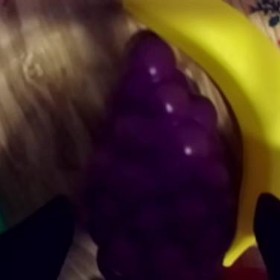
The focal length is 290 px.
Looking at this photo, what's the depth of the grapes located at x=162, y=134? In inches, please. 3.7 inches from the camera.
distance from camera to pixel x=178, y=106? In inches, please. Maybe 3.8 inches.
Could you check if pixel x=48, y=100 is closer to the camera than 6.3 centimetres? No.
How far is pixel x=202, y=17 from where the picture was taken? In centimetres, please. It's roughly 9.5 centimetres from the lens.
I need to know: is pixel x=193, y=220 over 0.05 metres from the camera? Yes.
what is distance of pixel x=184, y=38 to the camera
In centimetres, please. It's 10.2 centimetres away.
